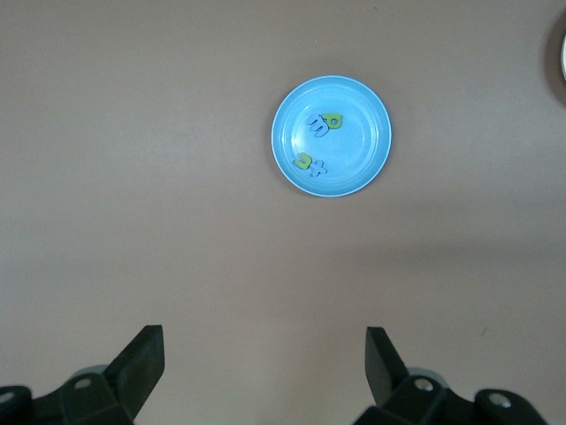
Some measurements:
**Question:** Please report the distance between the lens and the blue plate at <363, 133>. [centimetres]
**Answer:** 58.2 centimetres

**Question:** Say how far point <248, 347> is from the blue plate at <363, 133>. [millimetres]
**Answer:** 449 millimetres

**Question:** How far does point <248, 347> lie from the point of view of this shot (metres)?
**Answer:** 0.658 metres

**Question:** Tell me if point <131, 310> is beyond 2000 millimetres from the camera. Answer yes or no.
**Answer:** No

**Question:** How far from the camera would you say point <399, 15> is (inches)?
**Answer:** 22.1 inches

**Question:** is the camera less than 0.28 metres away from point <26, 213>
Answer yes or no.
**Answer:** No

